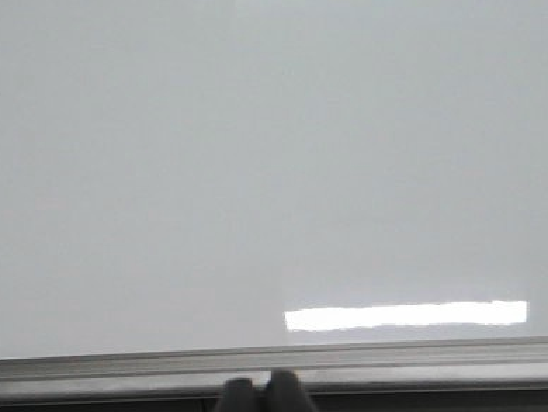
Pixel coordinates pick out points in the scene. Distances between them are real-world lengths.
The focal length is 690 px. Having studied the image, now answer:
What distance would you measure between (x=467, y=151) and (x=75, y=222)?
190mm

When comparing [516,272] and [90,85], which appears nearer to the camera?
[516,272]

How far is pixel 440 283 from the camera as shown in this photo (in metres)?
0.307

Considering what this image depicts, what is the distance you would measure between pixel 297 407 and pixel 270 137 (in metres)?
0.240

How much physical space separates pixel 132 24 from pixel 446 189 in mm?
175

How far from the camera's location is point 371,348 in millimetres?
306

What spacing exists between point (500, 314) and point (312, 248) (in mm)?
87

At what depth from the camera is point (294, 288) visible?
1.038 feet

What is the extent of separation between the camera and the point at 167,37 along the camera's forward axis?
34.8 cm

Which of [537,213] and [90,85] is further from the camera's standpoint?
[90,85]

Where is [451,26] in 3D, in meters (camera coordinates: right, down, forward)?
(0.082, -0.083, 0.325)

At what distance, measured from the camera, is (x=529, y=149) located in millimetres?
310

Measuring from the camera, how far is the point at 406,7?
33.0cm

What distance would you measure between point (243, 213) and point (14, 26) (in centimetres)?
15.9

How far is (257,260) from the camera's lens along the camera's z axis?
321 millimetres

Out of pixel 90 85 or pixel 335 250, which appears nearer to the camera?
pixel 335 250

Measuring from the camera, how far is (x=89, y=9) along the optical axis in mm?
358

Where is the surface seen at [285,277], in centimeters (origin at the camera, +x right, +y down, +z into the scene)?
(0.6, 3.3, 31.8)

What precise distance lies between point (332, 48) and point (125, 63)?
104mm

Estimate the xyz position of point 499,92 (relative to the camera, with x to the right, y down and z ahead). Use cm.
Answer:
(10.2, -5.1, 31.6)

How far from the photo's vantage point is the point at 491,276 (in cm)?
30.4
